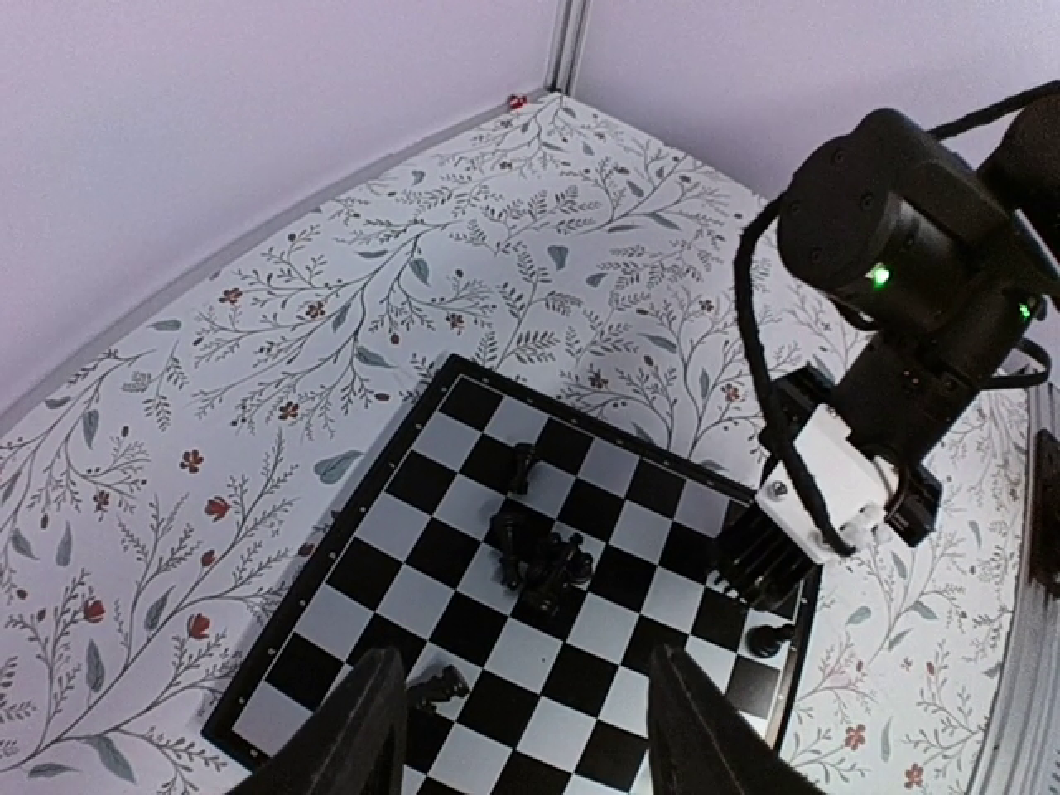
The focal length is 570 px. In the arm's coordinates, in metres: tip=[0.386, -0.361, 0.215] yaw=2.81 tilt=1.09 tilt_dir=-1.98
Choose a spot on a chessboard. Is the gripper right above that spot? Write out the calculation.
Chessboard: pixel (403, 575)
Where the gripper would land: (473, 722)
Offset right in the picture ≈ -0.039 m
Offset up in the picture ≈ 0.076 m
Picture right, in the arm's axes = (cos(yaw), sin(yaw)) = (cos(2.81), sin(2.81)) = (-0.946, 0.326)
Picture up, in the arm's axes = (-sin(yaw), cos(yaw)) = (-0.326, -0.946)
Move = offset right × picture right + offset up × picture up = -0.039 × (-0.946, 0.326) + 0.076 × (-0.326, -0.946) = (0.012, -0.085) m
Target = tip + move = (0.386, -0.361) + (0.012, -0.085) = (0.398, -0.446) m
Length of the move = √(0.012² + (-0.085)²) = 0.086 m
Lined up (within 0.02 m)? 0.086 ≥ 0.02, so no
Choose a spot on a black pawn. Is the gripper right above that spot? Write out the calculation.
Black pawn: pixel (767, 638)
Where the gripper would land: (473, 722)
Offset right in the picture ≈ 0.164 m
Offset up in the picture ≈ 0.039 m
Picture right, in the arm's axes = (cos(yaw), sin(yaw)) = (cos(2.81), sin(2.81)) = (-0.946, 0.326)
Picture up, in the arm's axes = (-sin(yaw), cos(yaw)) = (-0.326, -0.946)
Move = offset right × picture right + offset up × picture up = 0.164 × (-0.946, 0.326) + 0.039 × (-0.326, -0.946) = (-0.168, 0.017) m
Target = tip + move = (0.386, -0.361) + (-0.168, 0.017) = (0.218, -0.344) m
Length of the move = √((-0.168)² + 0.017²) = 0.169 m
Lined up (within 0.02 m)? 0.169 ≥ 0.02, so no
